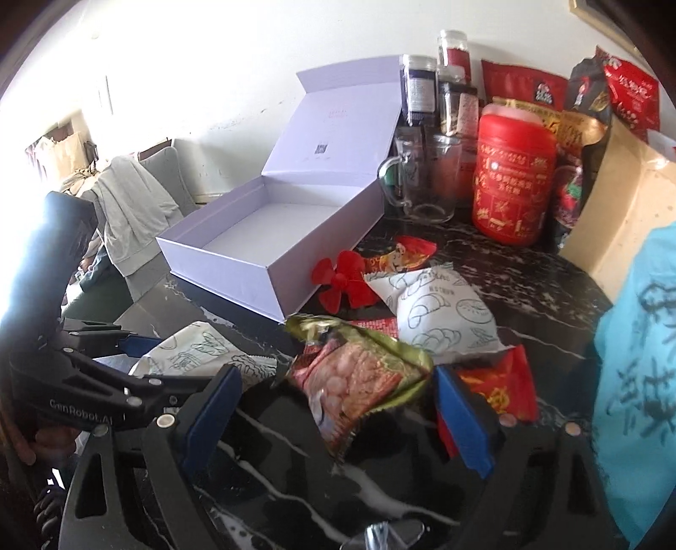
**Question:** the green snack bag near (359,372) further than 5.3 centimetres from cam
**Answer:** yes

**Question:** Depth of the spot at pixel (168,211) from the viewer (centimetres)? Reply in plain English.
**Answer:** In this image, the depth of the spot at pixel (168,211) is roughly 77.2 centimetres.

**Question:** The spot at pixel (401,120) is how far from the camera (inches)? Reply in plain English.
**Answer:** In camera coordinates, the spot at pixel (401,120) has a depth of 12.4 inches.

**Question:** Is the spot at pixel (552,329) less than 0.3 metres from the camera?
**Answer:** yes

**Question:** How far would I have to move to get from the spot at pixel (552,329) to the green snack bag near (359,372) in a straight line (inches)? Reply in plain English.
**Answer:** The segment joining the spot at pixel (552,329) and the green snack bag near (359,372) has a length of 7.4 inches.

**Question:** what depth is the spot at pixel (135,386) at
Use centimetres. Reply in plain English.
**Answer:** Looking through the camera, the spot at pixel (135,386) is about 8.3 centimetres away.

